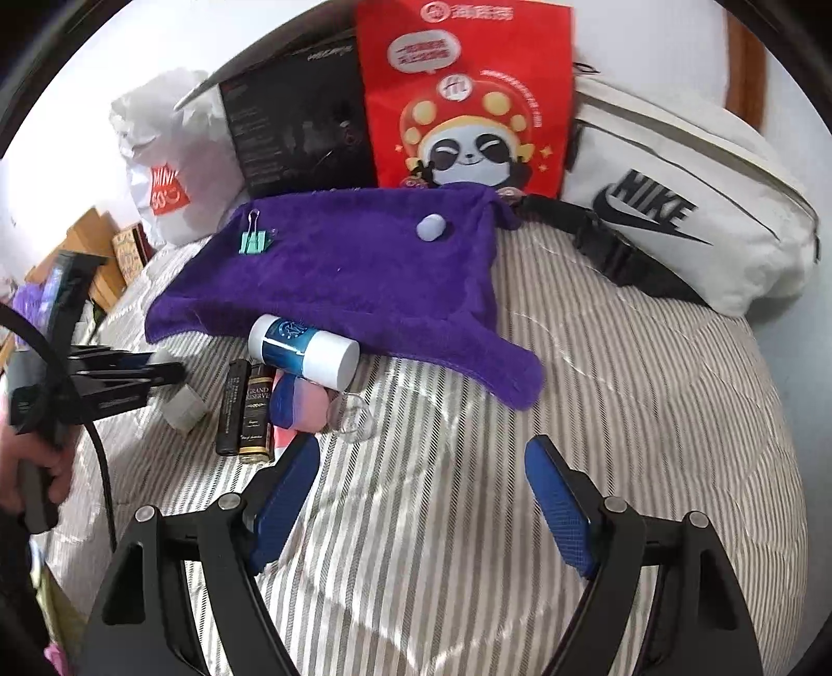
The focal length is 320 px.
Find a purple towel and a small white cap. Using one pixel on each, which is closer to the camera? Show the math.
Purple towel: at (348, 266), depth ~ 29.7 cm
Small white cap: at (330, 360), depth ~ 19.4 cm
Depths: 19.4 < 29.7
Closer to the camera: small white cap
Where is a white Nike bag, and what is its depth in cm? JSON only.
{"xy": [645, 172], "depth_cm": 22.7}
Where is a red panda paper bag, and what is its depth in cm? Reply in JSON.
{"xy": [469, 88], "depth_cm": 25.2}
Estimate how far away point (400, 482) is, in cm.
17.4
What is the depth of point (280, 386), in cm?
18.7
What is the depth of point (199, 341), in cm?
26.1
